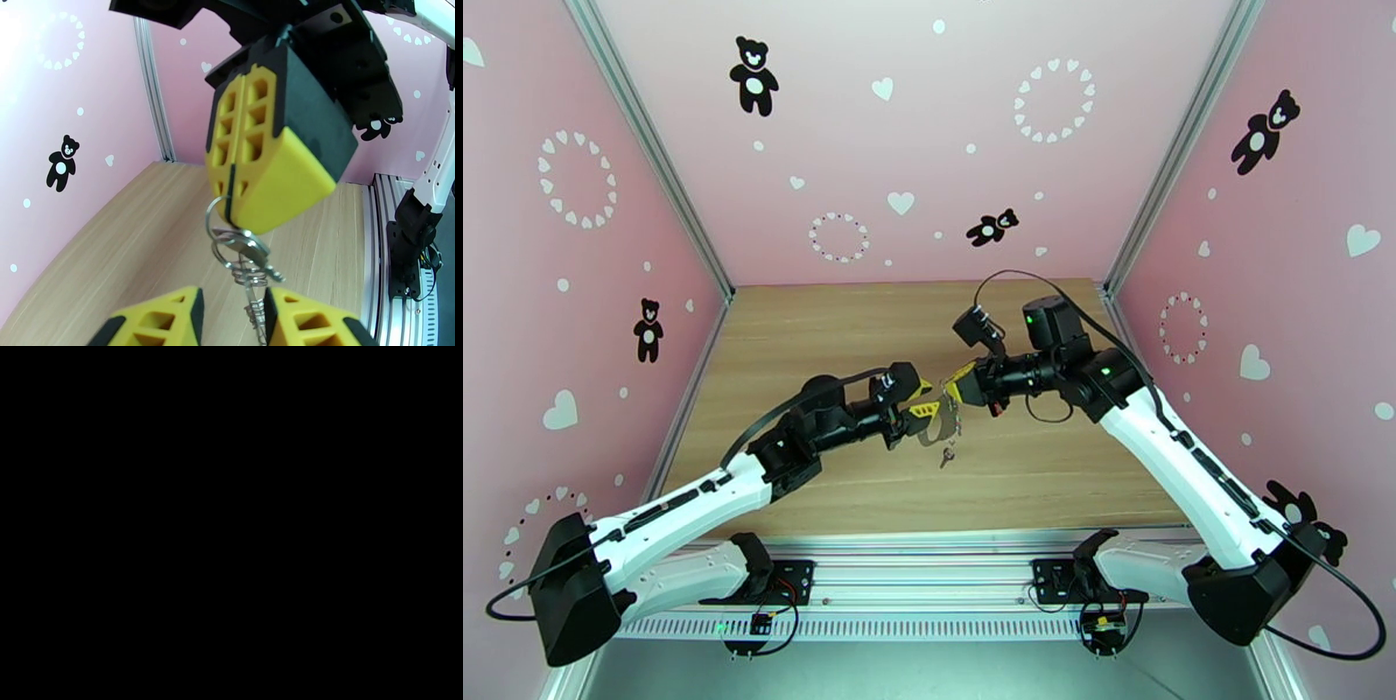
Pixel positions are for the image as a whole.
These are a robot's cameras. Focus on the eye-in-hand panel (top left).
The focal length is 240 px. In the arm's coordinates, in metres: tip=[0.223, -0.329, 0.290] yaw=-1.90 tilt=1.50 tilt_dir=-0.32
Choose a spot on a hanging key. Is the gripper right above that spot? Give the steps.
Hanging key: pixel (252, 245)
Where the gripper would land: (239, 295)
Offset right in the picture ≈ 0.008 m
Offset up in the picture ≈ 0.008 m
Picture right, in the arm's axes = (cos(yaw), sin(yaw)) = (cos(-1.90), sin(-1.90)) = (-0.323, -0.946)
Picture up, in the arm's axes = (-sin(yaw), cos(yaw)) = (0.946, -0.323)
Move = offset right * picture right + offset up * picture up = 0.008 * (-0.323, -0.946) + 0.008 * (0.946, -0.323) = (0.005, -0.010) m
Goal = tip + move = (0.223, -0.329) + (0.005, -0.010) = (0.228, -0.339) m
Distance to move = sqrt(0.005^2 + (-0.010)^2) = 0.011 m
Lined up (within 0.02 m)? 0.011 < 0.02, so yes
